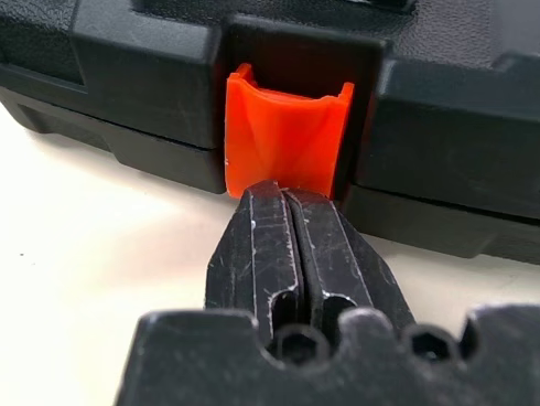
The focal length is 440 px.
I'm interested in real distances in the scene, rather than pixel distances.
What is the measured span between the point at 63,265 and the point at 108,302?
0.064 feet

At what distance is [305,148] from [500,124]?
3.6 cm

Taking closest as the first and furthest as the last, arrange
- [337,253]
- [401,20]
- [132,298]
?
[337,253] < [401,20] < [132,298]

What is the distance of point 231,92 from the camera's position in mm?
91

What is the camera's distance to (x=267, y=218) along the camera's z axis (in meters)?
0.075

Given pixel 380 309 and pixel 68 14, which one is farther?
pixel 68 14

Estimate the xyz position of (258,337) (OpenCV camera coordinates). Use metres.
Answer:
(-0.001, 0.016, 0.052)

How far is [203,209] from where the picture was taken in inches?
5.25

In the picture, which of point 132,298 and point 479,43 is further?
point 132,298

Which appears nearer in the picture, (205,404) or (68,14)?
(205,404)

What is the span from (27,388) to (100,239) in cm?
4.3

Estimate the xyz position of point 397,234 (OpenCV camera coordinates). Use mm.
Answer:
(33, 8, 113)

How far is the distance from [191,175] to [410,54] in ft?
0.226

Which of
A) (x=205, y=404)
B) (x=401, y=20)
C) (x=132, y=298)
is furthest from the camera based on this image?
(x=132, y=298)

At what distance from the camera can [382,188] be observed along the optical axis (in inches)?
3.89

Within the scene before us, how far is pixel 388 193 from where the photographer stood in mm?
100

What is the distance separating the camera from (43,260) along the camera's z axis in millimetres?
125

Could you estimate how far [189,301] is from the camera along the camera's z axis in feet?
0.383

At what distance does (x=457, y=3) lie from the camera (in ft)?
0.310

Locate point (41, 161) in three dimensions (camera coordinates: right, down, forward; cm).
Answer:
(-8.0, -1.5, 14.8)

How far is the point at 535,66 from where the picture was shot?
79mm

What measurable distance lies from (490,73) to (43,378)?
0.121m
